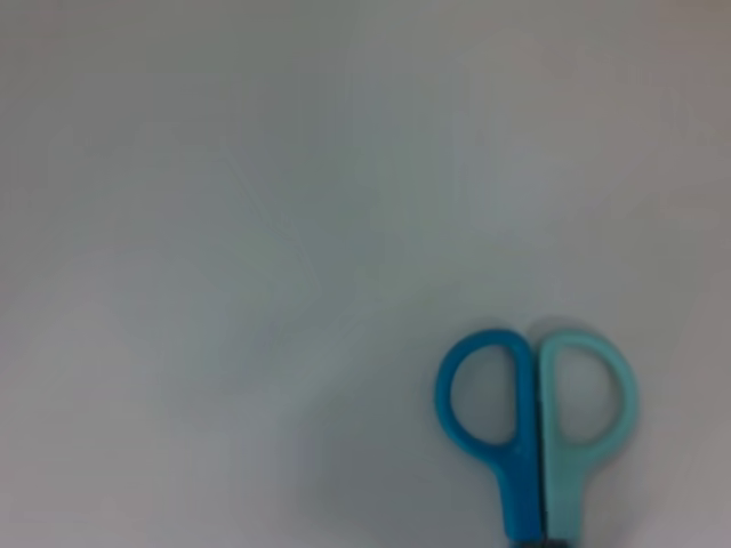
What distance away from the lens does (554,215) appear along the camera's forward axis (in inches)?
7.70

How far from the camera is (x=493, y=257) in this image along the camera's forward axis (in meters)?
0.195

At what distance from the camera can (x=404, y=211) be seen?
19.6 cm

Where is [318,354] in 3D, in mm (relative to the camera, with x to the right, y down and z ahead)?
(-15, 22, 192)

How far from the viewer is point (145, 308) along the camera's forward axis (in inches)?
7.63

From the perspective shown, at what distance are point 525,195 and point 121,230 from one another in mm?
115

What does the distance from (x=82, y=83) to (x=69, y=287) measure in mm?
59

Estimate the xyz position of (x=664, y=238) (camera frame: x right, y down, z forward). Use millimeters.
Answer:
(81, -10, 195)

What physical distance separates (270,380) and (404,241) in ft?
0.177

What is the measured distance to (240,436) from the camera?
190 millimetres

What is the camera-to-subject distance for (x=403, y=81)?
0.200 meters

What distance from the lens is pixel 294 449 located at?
0.621 ft

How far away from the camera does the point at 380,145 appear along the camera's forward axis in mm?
198

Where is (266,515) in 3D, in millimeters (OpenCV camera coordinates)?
(-29, 65, 188)

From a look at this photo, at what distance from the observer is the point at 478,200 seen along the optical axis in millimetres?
196

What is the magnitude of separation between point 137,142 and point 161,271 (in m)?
0.038

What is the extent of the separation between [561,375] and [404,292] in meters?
0.048

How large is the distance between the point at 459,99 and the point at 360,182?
37mm
